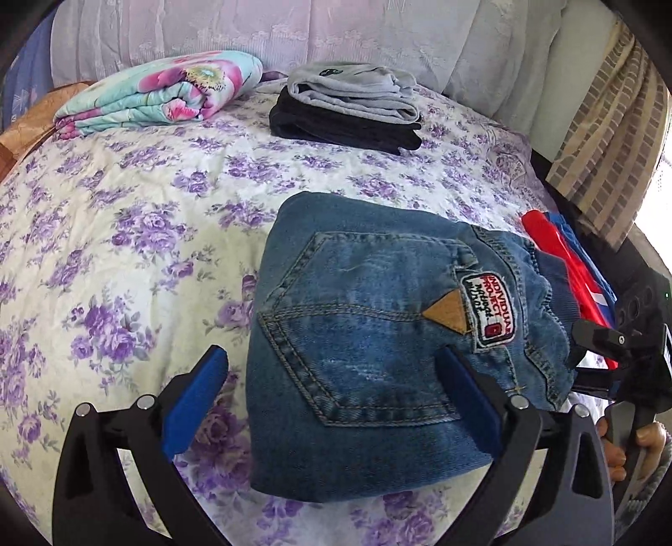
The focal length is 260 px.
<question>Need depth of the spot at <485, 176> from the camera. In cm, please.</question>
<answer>~61.6 cm.</answer>
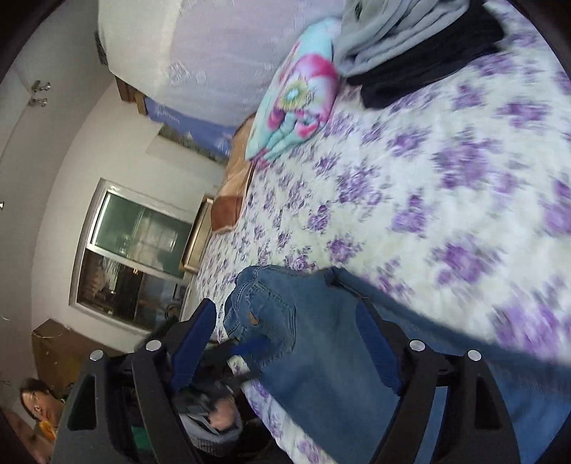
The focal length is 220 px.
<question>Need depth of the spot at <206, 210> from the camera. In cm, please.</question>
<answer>~173.4 cm.</answer>
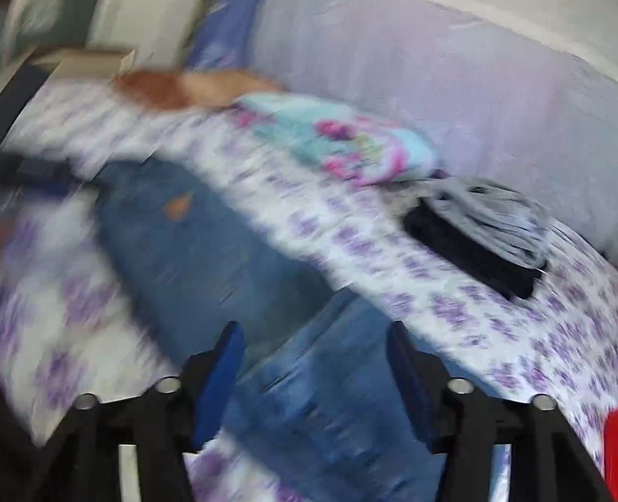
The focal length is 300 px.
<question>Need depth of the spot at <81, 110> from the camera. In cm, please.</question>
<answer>~46.5 cm.</answer>
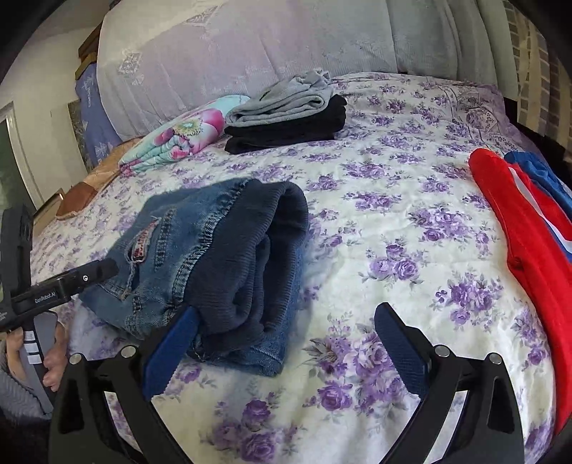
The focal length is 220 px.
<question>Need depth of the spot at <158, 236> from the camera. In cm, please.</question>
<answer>~14.7 cm.</answer>
